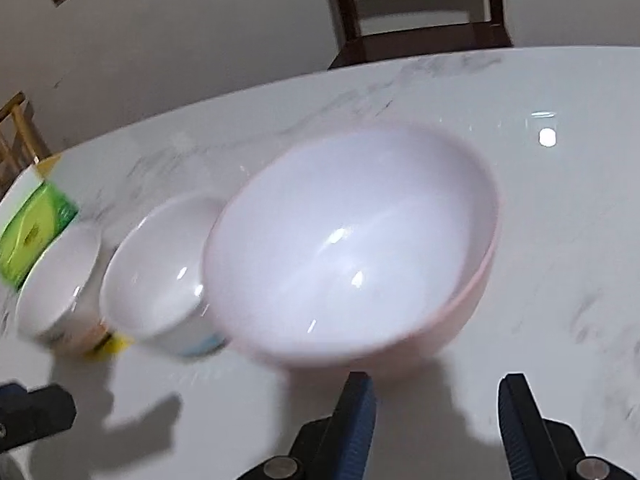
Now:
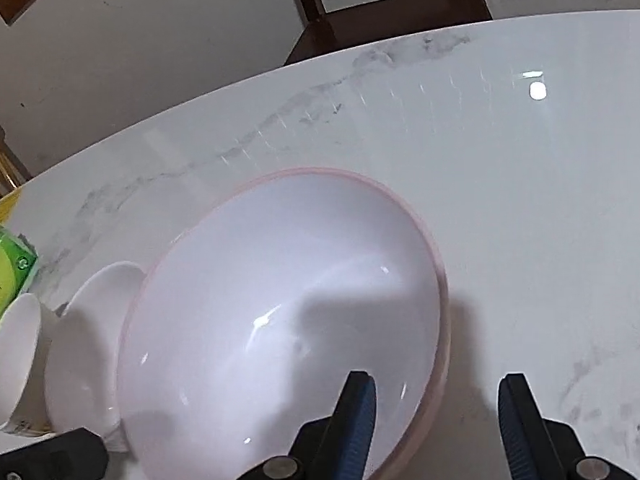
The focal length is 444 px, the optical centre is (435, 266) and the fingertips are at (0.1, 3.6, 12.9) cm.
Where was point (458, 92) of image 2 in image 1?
[489, 102]
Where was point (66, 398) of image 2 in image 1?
[124, 304]
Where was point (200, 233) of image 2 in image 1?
[286, 164]
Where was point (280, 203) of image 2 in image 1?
[357, 147]
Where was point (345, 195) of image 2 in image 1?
[413, 143]
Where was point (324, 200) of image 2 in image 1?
[398, 148]
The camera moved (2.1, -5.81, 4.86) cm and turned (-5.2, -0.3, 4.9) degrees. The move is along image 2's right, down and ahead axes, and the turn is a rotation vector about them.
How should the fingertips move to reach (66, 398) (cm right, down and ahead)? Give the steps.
Same point in image 1: (124, 304)
Lens distortion: too large to triangulate
Estimated depth ≈ 19.5 cm
Right of the camera ≈ -22.9 cm
Down from the camera ≈ 8.2 cm
Offset = (right, down, depth) − fingertips = (-22.9, 8.2, 19.5) − (0.1, 3.6, 12.9) = (-23.0, 4.6, 6.6) cm
Between the fingers? no
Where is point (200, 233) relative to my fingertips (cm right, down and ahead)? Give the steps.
Same point in image 1: (286, 164)
Lens distortion: significant, but it mostly cancels in the depth
Corrected for the turn = (286, 164) rotated by (5.2, 0.3, -4.9) degrees = (275, 134)
Shift in y = 134 − 233 = -99 px
Pixels from centre = 134 − 266 = -132 px
Depth = (focal length × move down − pixels from centre × move ahead) ÷ shift = (444 × (-5.81) − (-132) × 4.86) ÷ (-99) = (-2579.64 − (-641.52)) ÷ (-99) = -1938.12 ÷ (-99) = 19.6 cm
Right of the camera ≈ -11.5 cm
Down from the camera ≈ -1.6 cm
Offset = (right, down, depth) − fingertips = (-11.5, -1.6, 19.6) − (0.1, 3.6, 12.9) = (-11.6, -5.2, 6.7) cm
Between the fingers? no
